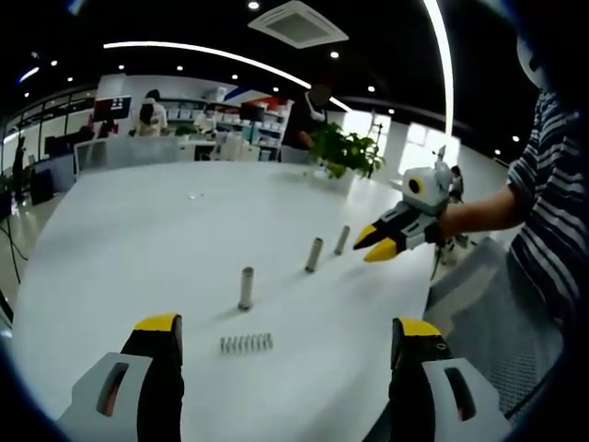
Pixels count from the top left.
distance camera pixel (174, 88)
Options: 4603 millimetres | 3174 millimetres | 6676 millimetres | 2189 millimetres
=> 3174 millimetres
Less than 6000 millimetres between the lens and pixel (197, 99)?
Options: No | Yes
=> Yes
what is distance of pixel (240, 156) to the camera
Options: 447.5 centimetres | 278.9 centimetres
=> 278.9 centimetres
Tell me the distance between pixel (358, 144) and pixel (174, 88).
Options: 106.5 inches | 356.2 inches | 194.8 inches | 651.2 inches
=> 194.8 inches
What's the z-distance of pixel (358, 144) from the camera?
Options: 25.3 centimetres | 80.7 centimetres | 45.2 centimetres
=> 80.7 centimetres
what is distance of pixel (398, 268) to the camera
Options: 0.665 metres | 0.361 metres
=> 0.361 metres
